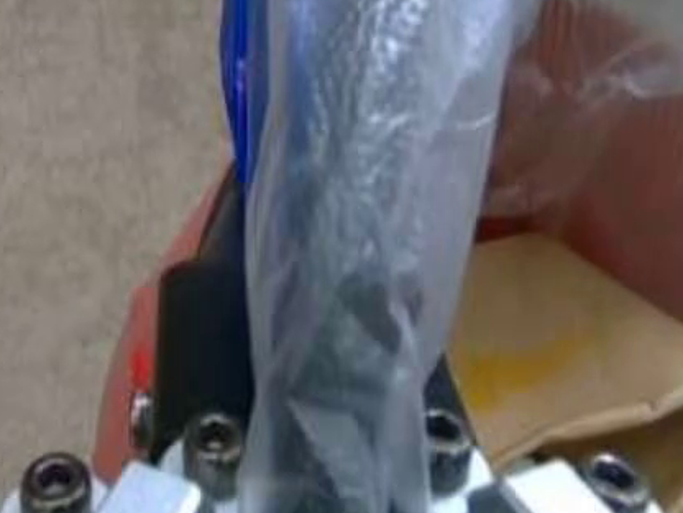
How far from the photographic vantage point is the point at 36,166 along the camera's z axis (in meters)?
0.507

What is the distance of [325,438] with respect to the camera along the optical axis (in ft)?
0.306

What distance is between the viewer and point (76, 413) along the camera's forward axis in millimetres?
456

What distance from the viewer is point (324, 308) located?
9.4 centimetres

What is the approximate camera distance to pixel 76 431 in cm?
45.2

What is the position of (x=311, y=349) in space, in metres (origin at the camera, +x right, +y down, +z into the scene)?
(-0.004, 0.008, 0.094)

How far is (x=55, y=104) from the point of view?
52.9cm

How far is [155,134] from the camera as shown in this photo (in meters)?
0.547

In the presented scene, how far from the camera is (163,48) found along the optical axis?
57.8cm

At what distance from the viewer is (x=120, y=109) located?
54.5cm

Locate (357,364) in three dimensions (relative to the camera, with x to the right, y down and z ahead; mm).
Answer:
(1, 9, 94)
